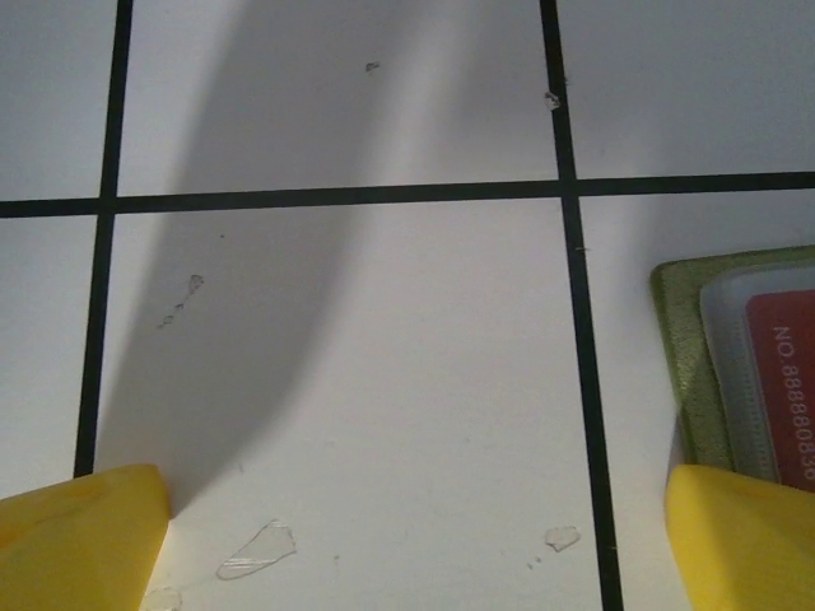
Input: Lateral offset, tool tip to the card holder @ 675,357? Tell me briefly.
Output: Looks like 5.2 cm right.
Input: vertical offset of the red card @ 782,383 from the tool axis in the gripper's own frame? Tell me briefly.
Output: Estimate: 1.9 cm up.
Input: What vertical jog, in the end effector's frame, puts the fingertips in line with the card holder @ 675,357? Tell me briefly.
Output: Nudge it 1.9 cm up.
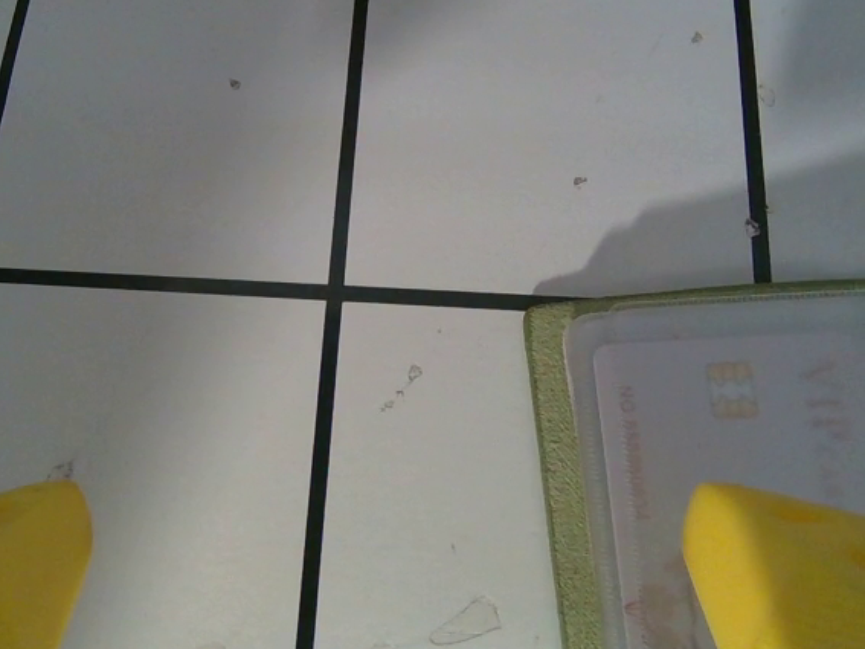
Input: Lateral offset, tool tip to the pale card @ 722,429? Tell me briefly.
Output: Looks like 7.5 cm right.
